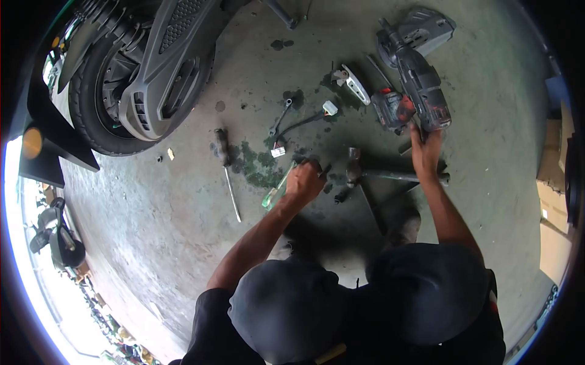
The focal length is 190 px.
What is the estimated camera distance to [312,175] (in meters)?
0.426

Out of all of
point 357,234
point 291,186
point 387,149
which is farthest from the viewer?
point 357,234

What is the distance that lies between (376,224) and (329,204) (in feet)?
0.533

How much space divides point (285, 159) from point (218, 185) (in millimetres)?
248

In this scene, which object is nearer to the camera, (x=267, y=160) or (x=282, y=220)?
(x=282, y=220)

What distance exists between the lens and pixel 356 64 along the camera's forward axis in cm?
46.0

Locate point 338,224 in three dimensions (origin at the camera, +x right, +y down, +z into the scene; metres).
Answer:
(0.137, 0.135, 0.556)

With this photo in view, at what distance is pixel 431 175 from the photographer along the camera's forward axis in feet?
0.995

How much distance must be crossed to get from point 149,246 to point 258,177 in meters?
0.792

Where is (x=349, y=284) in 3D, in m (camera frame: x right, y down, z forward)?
(0.199, 0.370, 0.573)

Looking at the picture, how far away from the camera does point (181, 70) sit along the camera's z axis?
26.2 cm

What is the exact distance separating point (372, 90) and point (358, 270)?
1.888 feet

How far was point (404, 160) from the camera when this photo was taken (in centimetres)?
48.2

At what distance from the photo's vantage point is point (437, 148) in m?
0.301

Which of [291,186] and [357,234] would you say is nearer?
[291,186]

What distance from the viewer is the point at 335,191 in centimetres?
53.5

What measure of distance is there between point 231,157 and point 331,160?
0.310m

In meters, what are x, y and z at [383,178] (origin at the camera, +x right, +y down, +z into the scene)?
(0.256, -0.007, 0.493)

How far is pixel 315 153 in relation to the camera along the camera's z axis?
528 millimetres

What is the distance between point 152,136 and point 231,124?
0.940ft

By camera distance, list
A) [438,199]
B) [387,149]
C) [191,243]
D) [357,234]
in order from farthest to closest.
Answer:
[191,243] > [357,234] > [387,149] > [438,199]

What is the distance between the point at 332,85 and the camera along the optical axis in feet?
1.597
